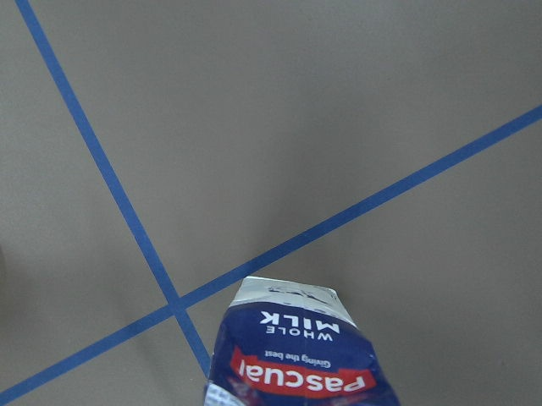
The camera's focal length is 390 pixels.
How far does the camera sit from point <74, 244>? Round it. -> 31 centimeters from the camera.
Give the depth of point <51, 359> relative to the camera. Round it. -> Looks like 31 centimeters.
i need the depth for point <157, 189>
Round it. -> About 32 centimeters.
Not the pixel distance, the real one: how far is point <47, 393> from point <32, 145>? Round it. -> I get 20 centimeters.
